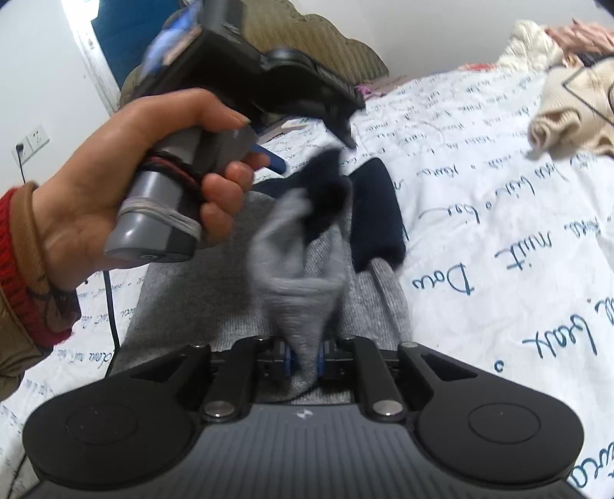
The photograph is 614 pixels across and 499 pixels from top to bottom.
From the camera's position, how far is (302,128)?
68.8 centimetres

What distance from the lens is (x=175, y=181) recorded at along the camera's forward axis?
129 millimetres

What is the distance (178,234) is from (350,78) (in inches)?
72.60

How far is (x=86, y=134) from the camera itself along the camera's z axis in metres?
0.842

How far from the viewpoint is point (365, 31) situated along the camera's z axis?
158.4 centimetres

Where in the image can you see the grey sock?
(296, 268)

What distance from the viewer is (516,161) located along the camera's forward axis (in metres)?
0.211

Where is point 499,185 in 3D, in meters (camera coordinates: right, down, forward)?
(0.165, -0.060, 0.198)

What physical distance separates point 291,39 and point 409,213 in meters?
1.549

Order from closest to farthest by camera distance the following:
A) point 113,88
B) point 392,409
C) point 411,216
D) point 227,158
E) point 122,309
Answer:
point 392,409
point 227,158
point 411,216
point 122,309
point 113,88

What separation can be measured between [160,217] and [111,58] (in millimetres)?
1379

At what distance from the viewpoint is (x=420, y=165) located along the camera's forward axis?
10.86 inches

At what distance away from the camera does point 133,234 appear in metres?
0.108

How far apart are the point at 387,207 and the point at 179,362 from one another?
7.08 inches

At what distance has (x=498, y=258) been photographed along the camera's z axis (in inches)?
5.73

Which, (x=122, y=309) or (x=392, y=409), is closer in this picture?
(x=392, y=409)

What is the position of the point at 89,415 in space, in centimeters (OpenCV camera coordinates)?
(-4.7, 3.5, 4.2)

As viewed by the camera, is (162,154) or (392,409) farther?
(162,154)
